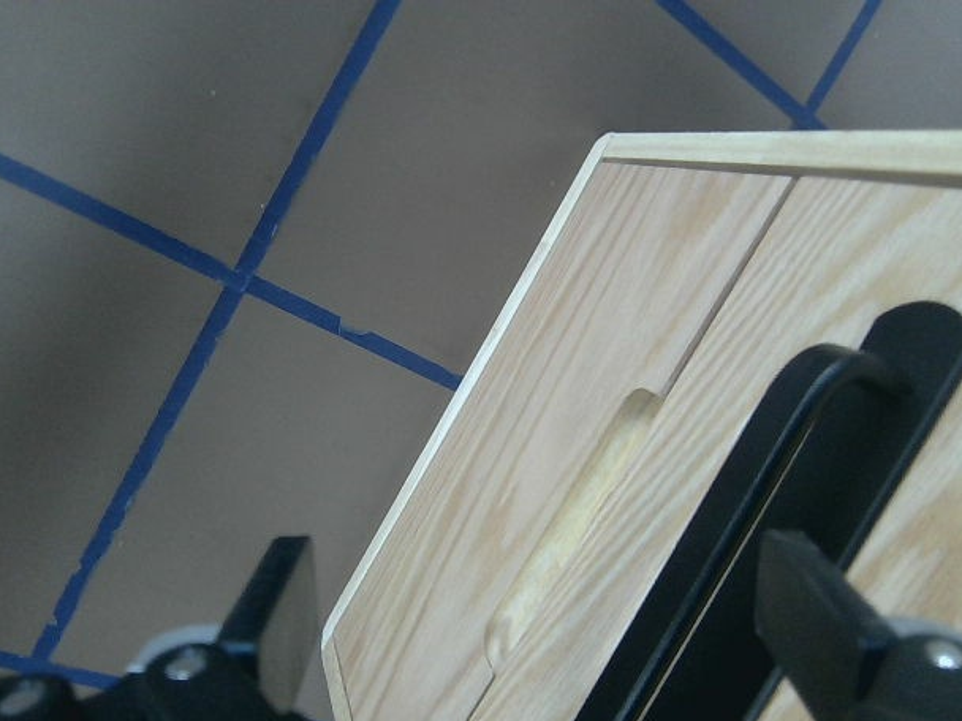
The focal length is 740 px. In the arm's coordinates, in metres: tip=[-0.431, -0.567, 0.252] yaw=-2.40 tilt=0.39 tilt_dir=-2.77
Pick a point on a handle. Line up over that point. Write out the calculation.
Handle: at (736, 554)
Where the gripper would land: (340, 302)
Gap right in the image ≈ 0.051 m
Gap up in the image ≈ -0.010 m
Image right, in the arm's axes = (cos(yaw), sin(yaw)) = (cos(-2.40), sin(-2.40)) = (-0.737, -0.675)
Image up, in the arm's axes = (-sin(yaw), cos(yaw)) = (0.675, -0.737)
Move = gap right × image right + gap up × image up = 0.051 × (-0.737, -0.675) + (-0.010) × (0.675, -0.737) = (-0.044, -0.027) m
Target = tip + move = (-0.431, -0.567) + (-0.044, -0.027) = (-0.475, -0.594) m
Length of the move = √((-0.044)² + (-0.027)²) = 0.052 m
Lined up already (within 0.02 m)? 0.052 ≥ 0.02, so no
